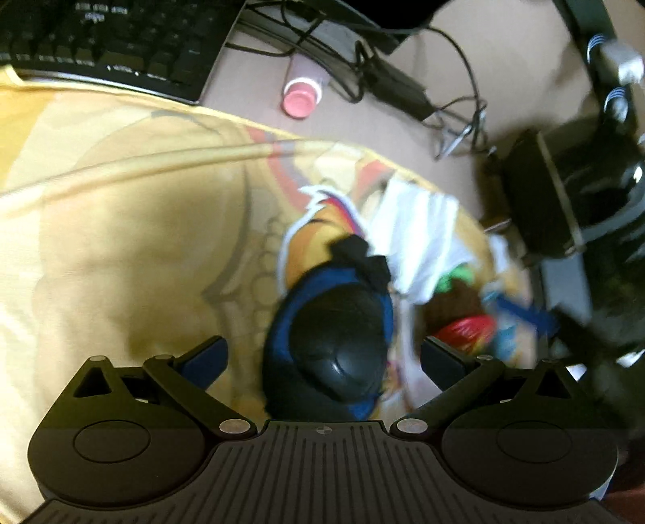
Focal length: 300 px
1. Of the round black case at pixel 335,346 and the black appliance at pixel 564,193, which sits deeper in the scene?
the black appliance
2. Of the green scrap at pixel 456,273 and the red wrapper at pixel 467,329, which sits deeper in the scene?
the green scrap
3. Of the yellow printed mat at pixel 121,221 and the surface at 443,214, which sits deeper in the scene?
the surface at 443,214
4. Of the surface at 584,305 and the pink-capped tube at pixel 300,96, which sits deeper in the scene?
the surface at 584,305
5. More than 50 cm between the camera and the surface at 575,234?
no
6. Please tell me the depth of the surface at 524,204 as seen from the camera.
approx. 36.3 cm
